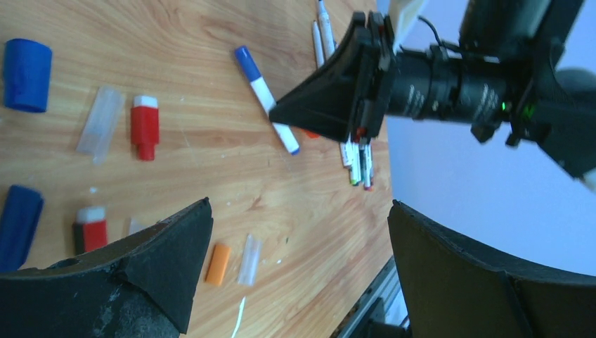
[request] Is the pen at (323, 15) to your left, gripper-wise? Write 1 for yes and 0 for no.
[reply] 0
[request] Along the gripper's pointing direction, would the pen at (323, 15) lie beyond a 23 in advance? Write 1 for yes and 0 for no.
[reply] 0
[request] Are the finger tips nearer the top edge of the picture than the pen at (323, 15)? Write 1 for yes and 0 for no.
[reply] 0
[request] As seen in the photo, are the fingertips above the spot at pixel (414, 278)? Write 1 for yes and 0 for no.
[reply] 1
